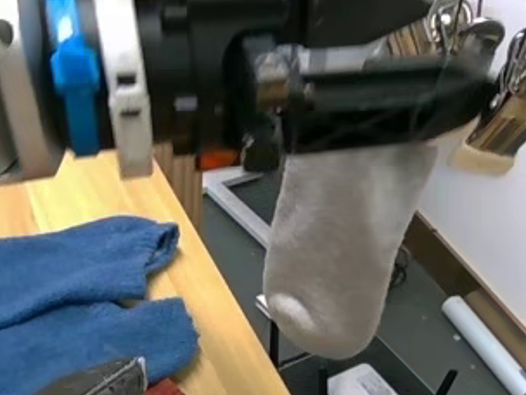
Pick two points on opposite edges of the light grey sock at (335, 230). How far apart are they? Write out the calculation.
Real size ≈ 5.4 cm
Endpoints: (276, 208), (396, 254)
Size in the image = √((396 − 276)² + (254 − 208)²) = 129 px
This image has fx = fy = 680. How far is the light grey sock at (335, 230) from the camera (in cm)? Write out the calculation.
Depth = focal length × real size ÷ size in the image = 680 × 5.4 ÷ 129 = 28.5 cm
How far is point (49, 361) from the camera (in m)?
0.373
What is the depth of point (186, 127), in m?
0.201
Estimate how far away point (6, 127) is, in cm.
19.0
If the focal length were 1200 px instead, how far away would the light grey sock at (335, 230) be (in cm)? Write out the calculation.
Depth = focal length × real size ÷ size in the image = 1200 × 5.4 ÷ 129 = 50.2 cm
